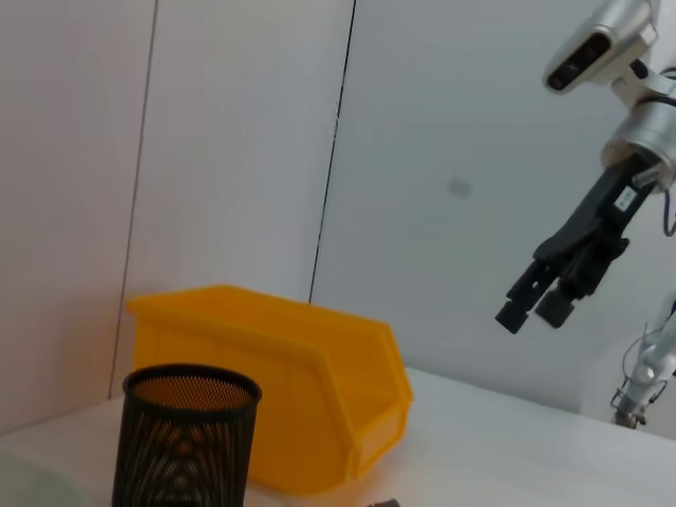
I need the depth offset of the spot at 156,111 relative to the spot at 185,406, please. Report lengths in inches. Answer: around 6.9 inches
which one is more distant the yellow bin seen at 276,392 or the spot at 492,264 Answer: the spot at 492,264
What's the depth of the spot at 277,263 in this frame in inches? Answer: around 34.1 inches
Which has more distance from the camera: the spot at 265,392 or the spot at 338,48? Answer: the spot at 338,48
What is the distance between the camera and the spot at 623,373 in inches? Answer: around 77.4 inches
